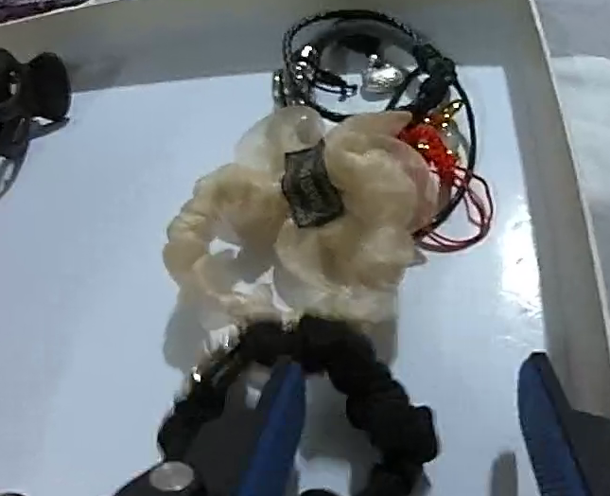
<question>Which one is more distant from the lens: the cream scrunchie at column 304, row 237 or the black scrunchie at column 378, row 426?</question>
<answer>The more distant is the cream scrunchie.</answer>
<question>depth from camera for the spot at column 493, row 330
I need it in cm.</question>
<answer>Its depth is about 15.2 centimeters.</answer>
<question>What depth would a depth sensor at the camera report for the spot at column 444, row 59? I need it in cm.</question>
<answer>I'd estimate 20.4 centimeters.</answer>
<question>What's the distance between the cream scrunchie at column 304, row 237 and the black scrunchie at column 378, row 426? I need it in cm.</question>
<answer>Just about 5.6 centimeters.</answer>
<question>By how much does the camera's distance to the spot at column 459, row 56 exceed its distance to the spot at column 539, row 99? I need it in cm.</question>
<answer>Roughly 4.3 centimeters farther from the camera.</answer>
